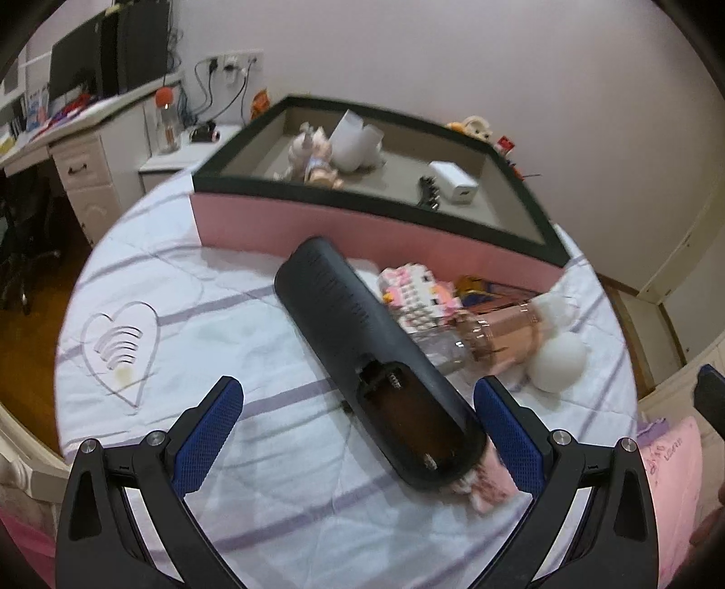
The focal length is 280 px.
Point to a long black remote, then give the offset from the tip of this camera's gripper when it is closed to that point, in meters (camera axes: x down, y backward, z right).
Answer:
[362,354], offset (-0.009, 0.007, 0.003)

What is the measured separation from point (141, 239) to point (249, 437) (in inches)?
6.88

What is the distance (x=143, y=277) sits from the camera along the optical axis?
15.4cm

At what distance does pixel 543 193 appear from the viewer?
3.889 ft

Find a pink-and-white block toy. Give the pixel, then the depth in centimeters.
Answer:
(417,295), 15.8 centimeters

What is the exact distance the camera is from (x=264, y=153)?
26.4cm

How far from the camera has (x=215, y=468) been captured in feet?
0.336

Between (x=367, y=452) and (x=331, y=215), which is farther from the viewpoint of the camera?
(x=331, y=215)

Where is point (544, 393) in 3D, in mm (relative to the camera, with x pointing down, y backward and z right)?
(69, -159, 136)

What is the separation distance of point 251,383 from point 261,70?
1194 mm

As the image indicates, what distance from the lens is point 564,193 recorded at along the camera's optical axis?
1.158 m

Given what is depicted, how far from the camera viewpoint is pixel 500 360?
0.137 metres

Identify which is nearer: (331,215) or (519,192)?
(331,215)

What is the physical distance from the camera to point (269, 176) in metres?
0.246

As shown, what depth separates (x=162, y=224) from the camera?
18.5 centimetres

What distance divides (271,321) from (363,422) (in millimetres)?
78

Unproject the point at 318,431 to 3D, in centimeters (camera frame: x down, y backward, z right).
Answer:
(6.6, -12.6, -1.8)

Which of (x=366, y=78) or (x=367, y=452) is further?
(x=366, y=78)

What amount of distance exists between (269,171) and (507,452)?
0.288m
